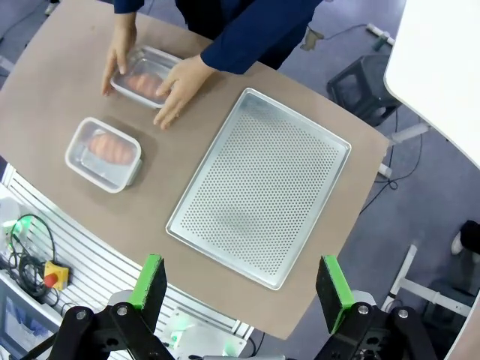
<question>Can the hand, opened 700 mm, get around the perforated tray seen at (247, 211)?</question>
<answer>yes</answer>
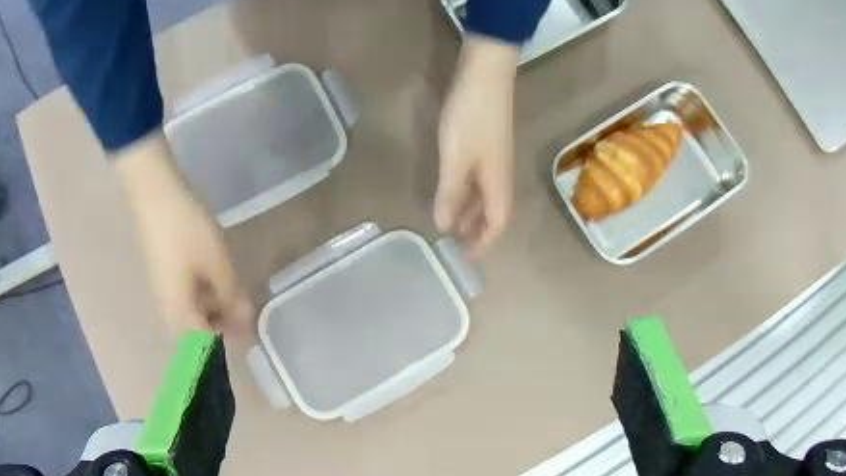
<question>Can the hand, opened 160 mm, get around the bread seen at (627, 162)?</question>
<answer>yes</answer>
